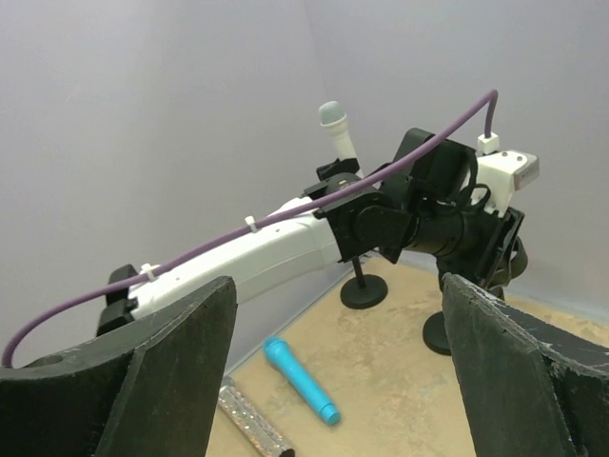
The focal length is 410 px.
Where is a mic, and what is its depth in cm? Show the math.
Position in the image: (330, 111)
Edge pixels: (329, 102), (343, 159)
Apparent size = √((343 - 329)² + (159 - 102)²) = 59 px
Real size ≈ 10.8 cm
Depth = focal length · real size / apparent size = 410 · 10.8 / 59 = 75.1 cm
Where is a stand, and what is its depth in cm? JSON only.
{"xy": [363, 290], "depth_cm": 93.5}
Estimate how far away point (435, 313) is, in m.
0.812
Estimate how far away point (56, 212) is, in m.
0.626
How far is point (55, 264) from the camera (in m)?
0.635
